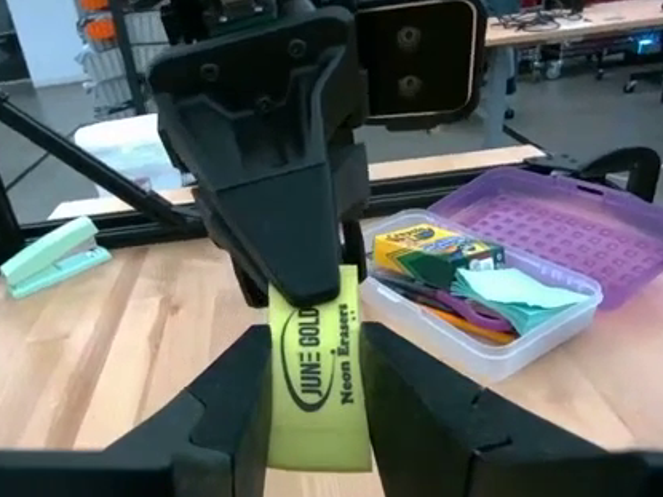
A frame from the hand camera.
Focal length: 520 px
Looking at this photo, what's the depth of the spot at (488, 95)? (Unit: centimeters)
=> 285.0 cm
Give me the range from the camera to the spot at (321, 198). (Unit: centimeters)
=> 12.4 cm
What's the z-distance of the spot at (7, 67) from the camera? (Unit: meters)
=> 4.695 m
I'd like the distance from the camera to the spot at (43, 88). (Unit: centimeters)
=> 485.3 cm
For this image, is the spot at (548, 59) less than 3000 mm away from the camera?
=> No
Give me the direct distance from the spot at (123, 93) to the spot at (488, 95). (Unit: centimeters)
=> 188.2 cm
